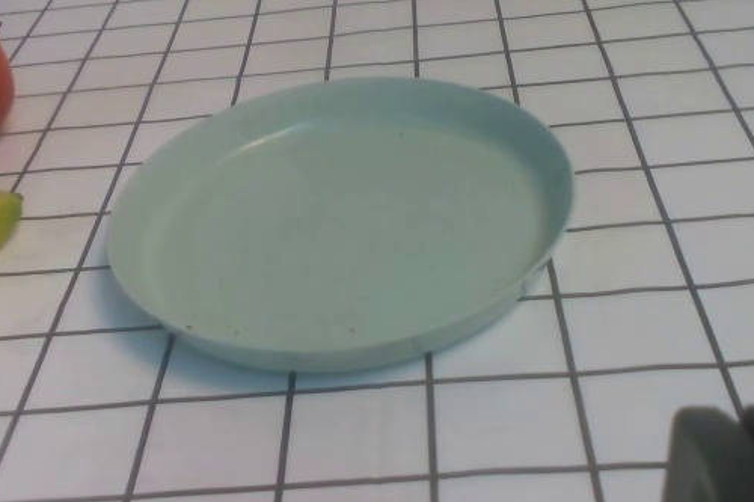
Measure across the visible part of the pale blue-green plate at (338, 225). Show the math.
Actual span ≈ 17.9 cm
Edge pixels: (110, 224), (564, 224)
Apparent span = 564 - 110 = 454 px
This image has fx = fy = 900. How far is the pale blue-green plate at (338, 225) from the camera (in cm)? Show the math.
Depth = focal length · actual span / apparent span = 900 · 17.9 / 454 = 35.5 cm
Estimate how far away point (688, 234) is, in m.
0.36
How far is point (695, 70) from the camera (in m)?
0.46
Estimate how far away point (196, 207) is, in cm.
39.7
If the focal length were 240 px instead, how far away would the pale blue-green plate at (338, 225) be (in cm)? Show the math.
Depth = focal length · actual span / apparent span = 240 · 17.9 / 454 = 9.5 cm
